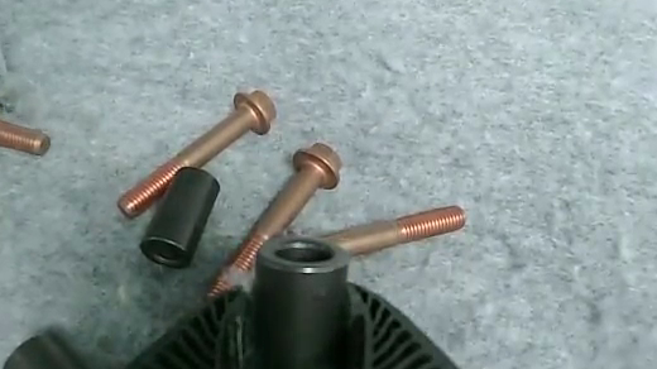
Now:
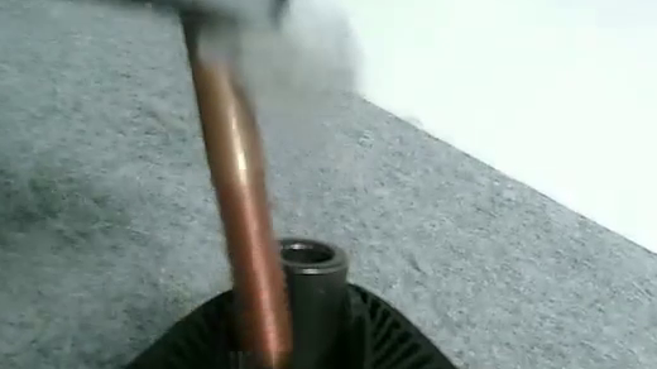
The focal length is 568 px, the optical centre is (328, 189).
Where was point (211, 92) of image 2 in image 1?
moved
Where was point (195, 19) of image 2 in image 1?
moved
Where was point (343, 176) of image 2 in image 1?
out of view
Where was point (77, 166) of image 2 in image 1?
out of view
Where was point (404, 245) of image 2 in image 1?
[371, 46]
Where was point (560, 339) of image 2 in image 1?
[561, 104]
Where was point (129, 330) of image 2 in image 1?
[70, 213]
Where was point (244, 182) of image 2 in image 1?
moved
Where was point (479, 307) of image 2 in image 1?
[464, 93]
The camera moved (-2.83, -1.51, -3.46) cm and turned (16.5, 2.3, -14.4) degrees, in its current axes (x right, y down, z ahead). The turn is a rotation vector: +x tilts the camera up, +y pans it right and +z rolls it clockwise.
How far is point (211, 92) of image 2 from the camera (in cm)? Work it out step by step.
Match in image 1: it moved, so can't triangulate
Depth by eye ≈ 11.1 cm
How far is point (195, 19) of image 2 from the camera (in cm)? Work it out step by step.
Match in image 1: it moved, so can't triangulate
Depth by eye ≈ 11.2 cm
